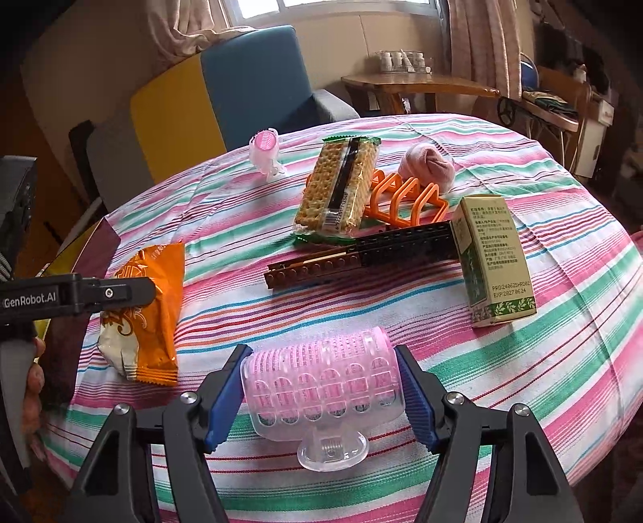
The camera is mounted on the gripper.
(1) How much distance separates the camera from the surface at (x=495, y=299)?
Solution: approximately 97 mm
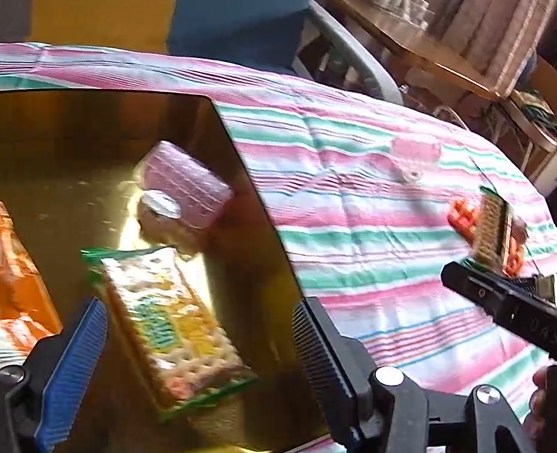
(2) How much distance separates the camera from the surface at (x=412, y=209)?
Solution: approximately 413 mm
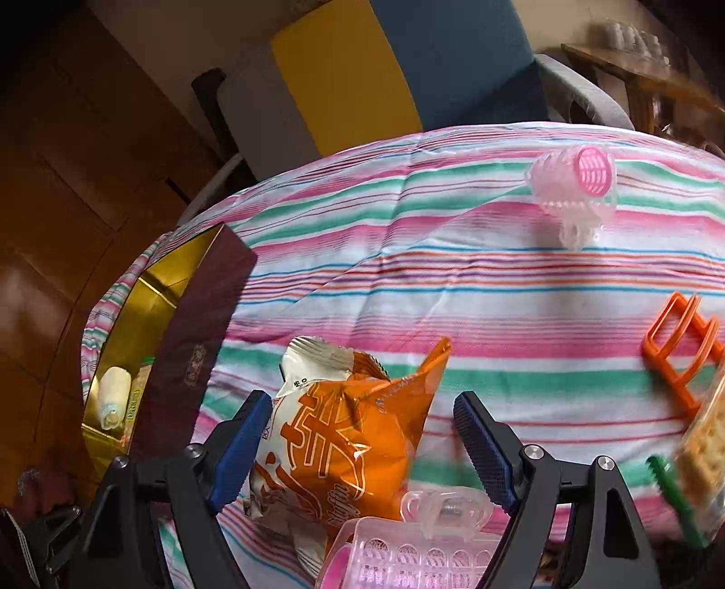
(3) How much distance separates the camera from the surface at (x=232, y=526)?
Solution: approximately 126 mm
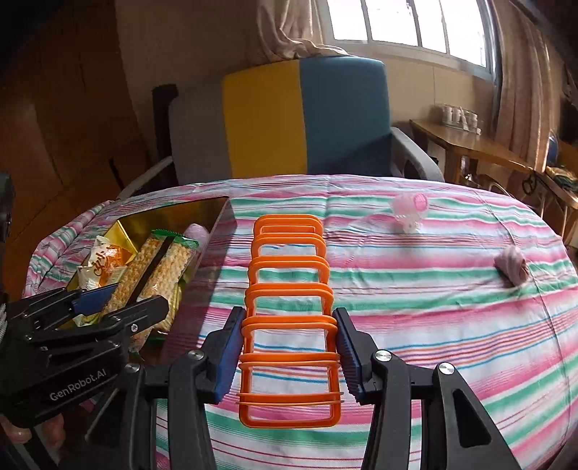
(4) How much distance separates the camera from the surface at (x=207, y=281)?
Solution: approximately 243 mm
